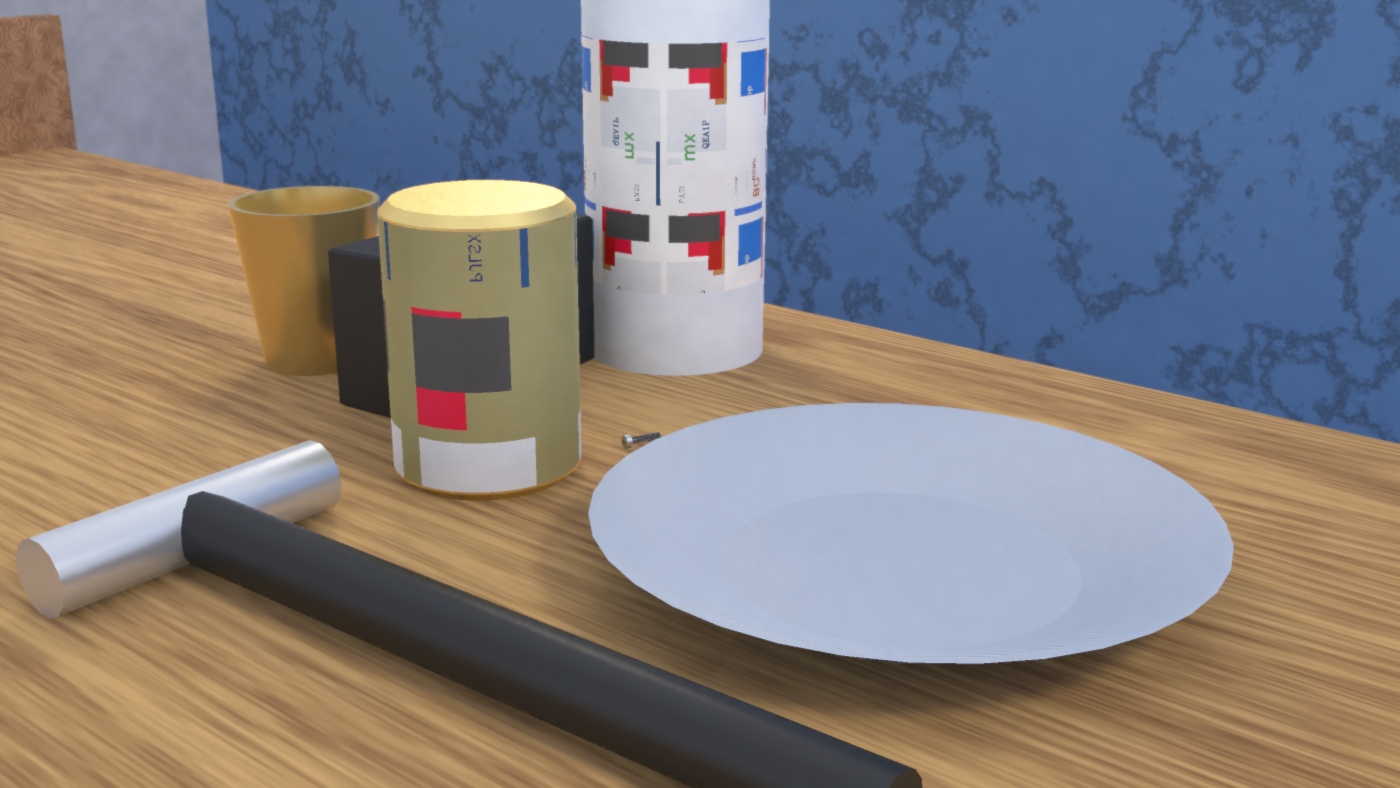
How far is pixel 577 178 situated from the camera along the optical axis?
1133 mm

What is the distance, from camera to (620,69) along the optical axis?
2.183ft

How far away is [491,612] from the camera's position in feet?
1.383

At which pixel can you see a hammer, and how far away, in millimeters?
(434,626), 424 millimeters

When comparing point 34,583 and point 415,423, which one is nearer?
point 34,583

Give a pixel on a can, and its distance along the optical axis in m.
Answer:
(482, 337), 0.537 m

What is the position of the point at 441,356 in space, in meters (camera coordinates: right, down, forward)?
(-0.094, -0.014, 0.540)

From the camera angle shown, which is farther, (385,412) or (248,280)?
(248,280)

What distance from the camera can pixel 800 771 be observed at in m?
0.353

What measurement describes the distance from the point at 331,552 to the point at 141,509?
0.251 ft

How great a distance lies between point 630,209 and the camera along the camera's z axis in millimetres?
684

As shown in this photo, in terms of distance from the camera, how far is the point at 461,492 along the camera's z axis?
55.7 cm

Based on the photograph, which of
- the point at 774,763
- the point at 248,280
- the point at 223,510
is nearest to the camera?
the point at 774,763

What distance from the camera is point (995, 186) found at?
2.966 feet

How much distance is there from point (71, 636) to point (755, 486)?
23.9 centimetres

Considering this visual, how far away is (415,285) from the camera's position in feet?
1.756

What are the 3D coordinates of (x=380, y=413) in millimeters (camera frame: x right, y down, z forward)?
(-140, 9, 648)

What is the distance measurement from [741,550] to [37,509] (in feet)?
0.868

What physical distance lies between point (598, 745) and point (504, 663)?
0.115 feet
